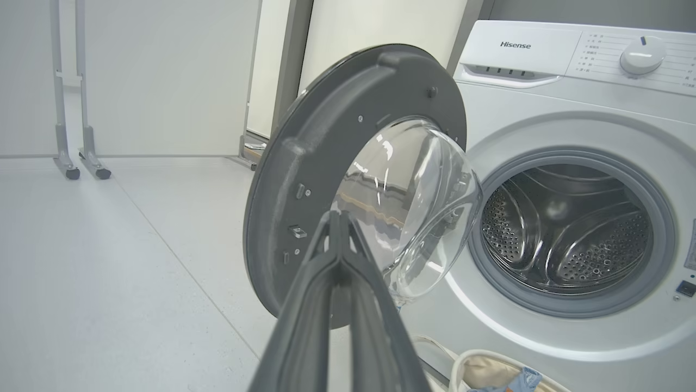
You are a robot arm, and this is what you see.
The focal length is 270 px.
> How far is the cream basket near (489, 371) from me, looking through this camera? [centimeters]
54.8 centimeters
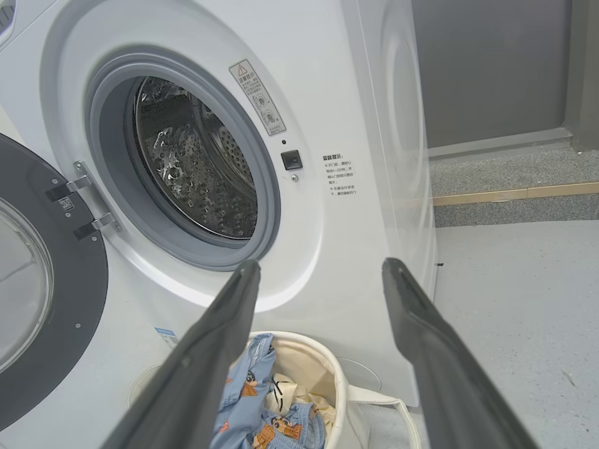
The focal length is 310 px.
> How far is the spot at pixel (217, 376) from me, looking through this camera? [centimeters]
7.3 centimeters
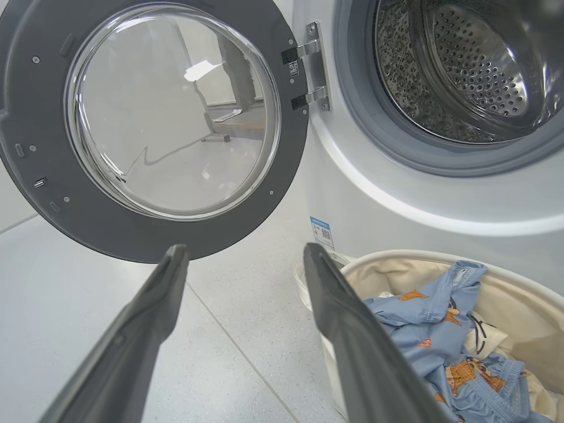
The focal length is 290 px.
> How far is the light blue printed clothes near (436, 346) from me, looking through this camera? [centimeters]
34.2 centimeters
